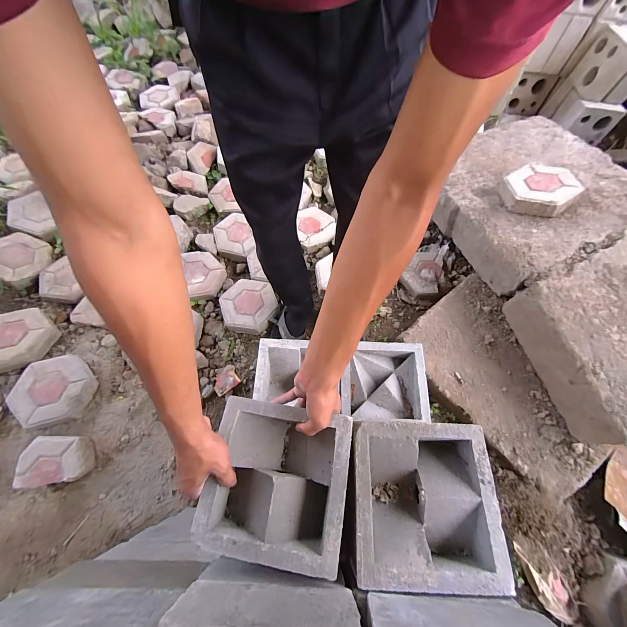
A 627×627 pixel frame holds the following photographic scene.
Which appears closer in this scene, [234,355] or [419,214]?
[419,214]

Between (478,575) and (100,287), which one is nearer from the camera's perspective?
(100,287)

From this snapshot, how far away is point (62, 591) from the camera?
350 millimetres

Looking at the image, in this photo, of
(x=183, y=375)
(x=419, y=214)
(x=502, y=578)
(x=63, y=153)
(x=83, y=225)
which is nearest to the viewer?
(x=63, y=153)

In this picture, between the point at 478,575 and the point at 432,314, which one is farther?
the point at 432,314

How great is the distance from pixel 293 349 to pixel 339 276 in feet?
1.260

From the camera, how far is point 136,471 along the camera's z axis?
823mm

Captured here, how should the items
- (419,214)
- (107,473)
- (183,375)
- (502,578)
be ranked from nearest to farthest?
(419,214), (183,375), (502,578), (107,473)

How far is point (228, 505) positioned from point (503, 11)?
597 millimetres

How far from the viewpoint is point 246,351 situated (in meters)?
1.011

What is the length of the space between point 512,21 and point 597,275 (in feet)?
3.035

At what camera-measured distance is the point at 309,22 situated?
37.0cm

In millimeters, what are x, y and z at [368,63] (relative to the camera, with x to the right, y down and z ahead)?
(76, -345, 392)

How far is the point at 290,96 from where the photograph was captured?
42.2 centimetres

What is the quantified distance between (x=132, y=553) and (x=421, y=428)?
558 mm

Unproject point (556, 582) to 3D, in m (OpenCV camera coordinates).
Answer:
(0.608, 0.671, 0.708)

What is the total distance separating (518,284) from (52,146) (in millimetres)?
1022

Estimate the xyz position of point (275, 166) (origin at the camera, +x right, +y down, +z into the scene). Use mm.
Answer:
(-63, -246, 477)

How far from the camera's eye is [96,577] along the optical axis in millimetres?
393

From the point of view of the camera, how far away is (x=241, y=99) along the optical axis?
41.6 centimetres

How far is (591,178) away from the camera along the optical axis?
3.195ft

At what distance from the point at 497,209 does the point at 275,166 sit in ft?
2.834

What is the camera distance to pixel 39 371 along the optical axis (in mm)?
859
